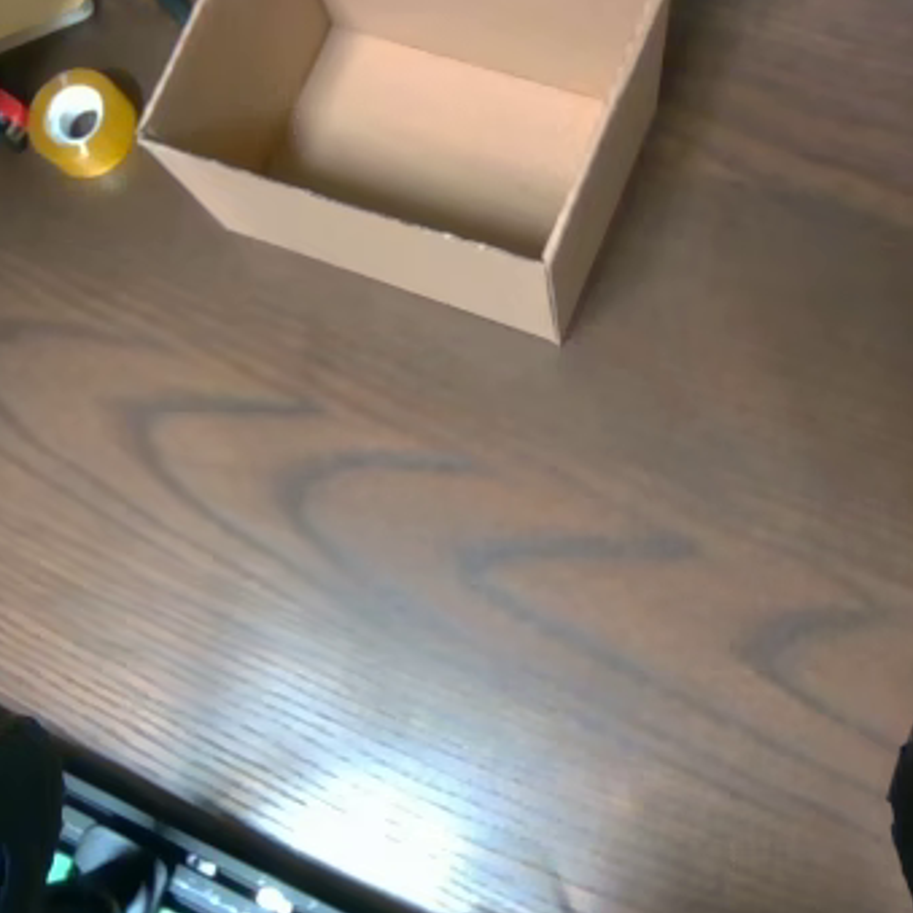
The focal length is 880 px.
The breadth of the tape roll located at (79,114) is about 0.059 metres.
Measured from the camera, the tape roll located at (79,114) is 0.482 metres away.
